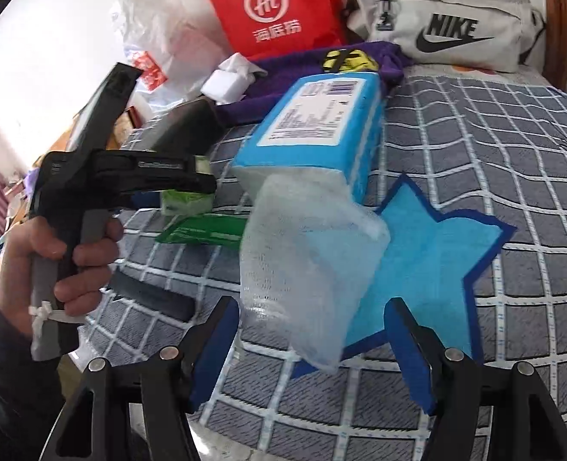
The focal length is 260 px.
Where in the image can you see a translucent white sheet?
(306, 267)

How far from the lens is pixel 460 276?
0.13 metres

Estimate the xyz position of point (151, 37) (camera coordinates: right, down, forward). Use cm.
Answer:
(-27.9, -38.5, 37.6)

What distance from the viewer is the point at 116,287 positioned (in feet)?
0.78

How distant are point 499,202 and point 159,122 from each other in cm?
40.7

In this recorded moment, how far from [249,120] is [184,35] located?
1.005ft

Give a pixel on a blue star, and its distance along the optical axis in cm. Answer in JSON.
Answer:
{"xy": [426, 271], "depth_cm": 14.3}

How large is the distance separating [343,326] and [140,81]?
2.158 feet

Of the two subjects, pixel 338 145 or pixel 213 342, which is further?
pixel 338 145

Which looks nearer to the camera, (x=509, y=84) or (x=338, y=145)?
(x=338, y=145)

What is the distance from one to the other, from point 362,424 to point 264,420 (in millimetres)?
56

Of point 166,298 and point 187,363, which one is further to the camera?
point 166,298

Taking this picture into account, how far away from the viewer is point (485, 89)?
250 mm

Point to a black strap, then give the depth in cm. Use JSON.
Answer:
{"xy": [151, 294], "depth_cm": 21.7}

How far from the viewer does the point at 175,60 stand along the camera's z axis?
1.390 ft

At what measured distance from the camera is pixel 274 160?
0.579ft

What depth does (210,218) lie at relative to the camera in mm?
226

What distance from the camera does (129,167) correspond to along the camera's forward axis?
14.9 cm

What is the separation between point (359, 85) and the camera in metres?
0.21

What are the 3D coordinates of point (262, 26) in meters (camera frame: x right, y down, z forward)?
(-0.052, -0.390, 0.396)
